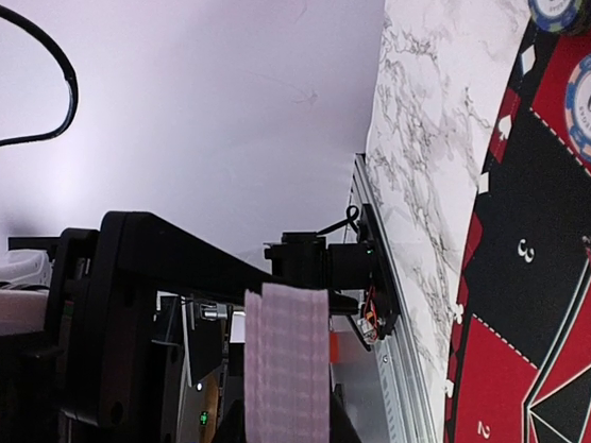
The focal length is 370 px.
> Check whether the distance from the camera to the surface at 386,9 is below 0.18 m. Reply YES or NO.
NO.
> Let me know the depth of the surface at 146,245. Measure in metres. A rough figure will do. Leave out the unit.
0.10
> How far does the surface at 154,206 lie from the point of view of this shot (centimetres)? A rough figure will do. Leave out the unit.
70
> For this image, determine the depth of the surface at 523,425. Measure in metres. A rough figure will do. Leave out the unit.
0.15
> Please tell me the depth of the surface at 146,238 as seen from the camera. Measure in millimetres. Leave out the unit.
104
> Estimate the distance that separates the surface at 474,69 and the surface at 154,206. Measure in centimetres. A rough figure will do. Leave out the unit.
64
